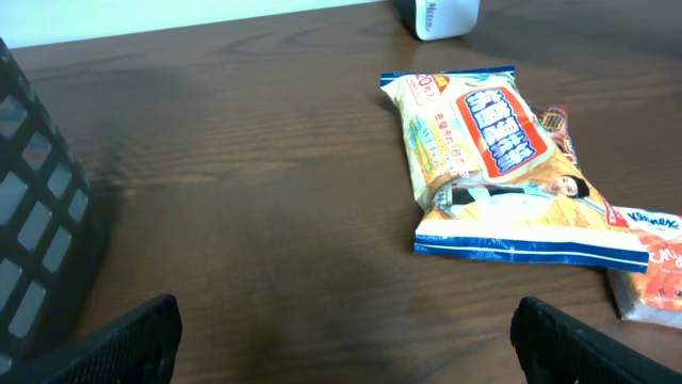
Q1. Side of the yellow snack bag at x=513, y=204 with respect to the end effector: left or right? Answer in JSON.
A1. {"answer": "right"}

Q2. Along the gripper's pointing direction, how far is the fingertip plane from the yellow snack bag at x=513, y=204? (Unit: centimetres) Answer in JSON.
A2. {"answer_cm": 11.4}

